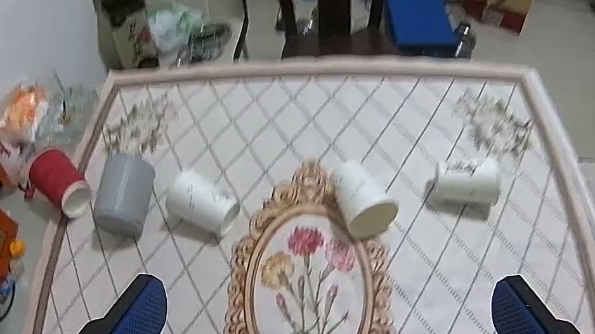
Query: If you trim the photo inward from its left edge, which gets cut off first, the lettered white cup @ [368, 209] or the red cup @ [54, 174]?
Result: the red cup
Query: A bar sliding in from the left side of the image would reach which one last, the lettered white cup @ [368, 209] or the red cup @ [54, 174]?
Result: the lettered white cup
Query: If this photo were rotated a quarter turn clockwise, which part would the grey cup @ [125, 186] end up in, top or bottom?
Result: top
